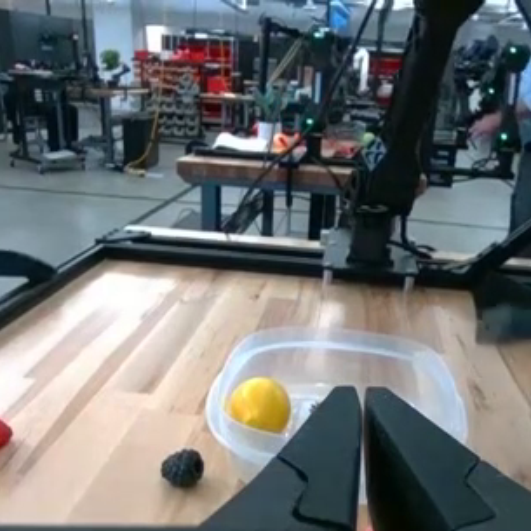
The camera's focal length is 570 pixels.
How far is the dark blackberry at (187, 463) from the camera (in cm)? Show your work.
Physical span: about 2.6 cm
Edges: (168, 483), (199, 453)
Span in the image = sqrt((199 - 168)^2 + (483 - 453)^2) = 43 px
Depth = focal length * physical span / span in the image = 570 * 2.6 / 43 = 34.5 cm
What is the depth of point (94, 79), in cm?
444.3
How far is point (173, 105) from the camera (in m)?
4.533
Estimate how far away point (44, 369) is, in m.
0.466
